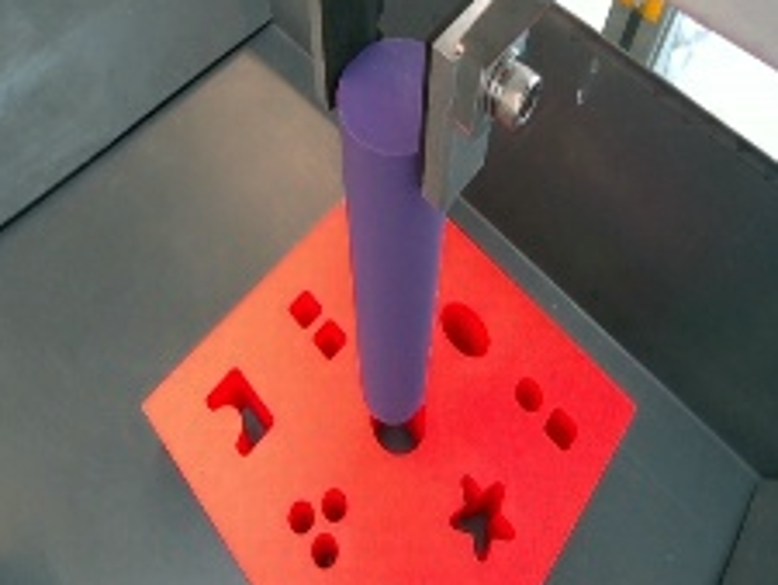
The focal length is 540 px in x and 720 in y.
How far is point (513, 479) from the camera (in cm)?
32.8
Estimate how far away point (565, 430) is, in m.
0.354
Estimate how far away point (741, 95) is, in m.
0.533
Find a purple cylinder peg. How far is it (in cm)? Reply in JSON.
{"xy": [392, 230], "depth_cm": 15.8}
